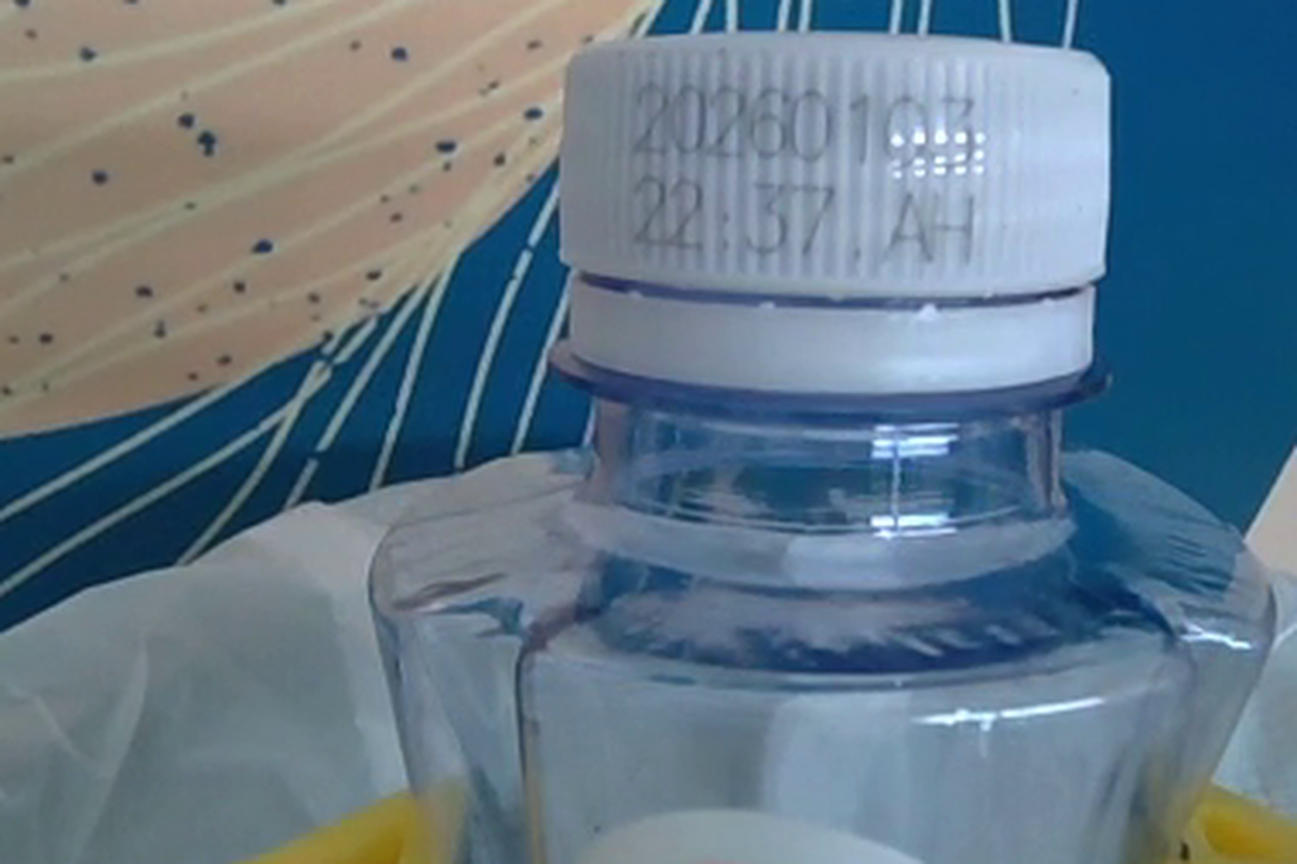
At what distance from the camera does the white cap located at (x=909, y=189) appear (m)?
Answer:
The white cap located at (x=909, y=189) sits about 0.070 m away.
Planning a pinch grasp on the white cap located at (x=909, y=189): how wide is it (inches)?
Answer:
Around 0.7 in across.
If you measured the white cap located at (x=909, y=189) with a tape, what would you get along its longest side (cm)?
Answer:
Roughly 3.1 cm at its longest.
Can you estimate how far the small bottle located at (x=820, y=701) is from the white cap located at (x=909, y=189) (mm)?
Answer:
~26 mm
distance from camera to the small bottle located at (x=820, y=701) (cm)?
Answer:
I'd estimate 6.2 cm.
